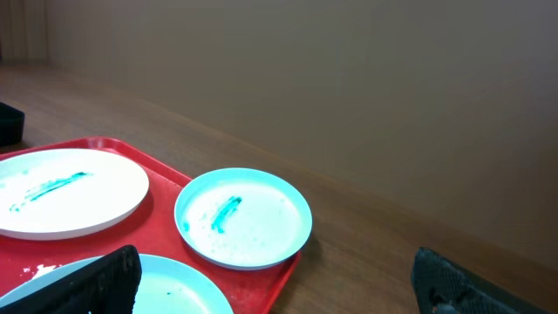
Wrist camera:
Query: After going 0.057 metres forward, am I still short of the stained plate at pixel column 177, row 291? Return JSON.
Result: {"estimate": true}
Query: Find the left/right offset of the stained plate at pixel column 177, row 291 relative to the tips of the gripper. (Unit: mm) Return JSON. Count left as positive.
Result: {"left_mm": 99}
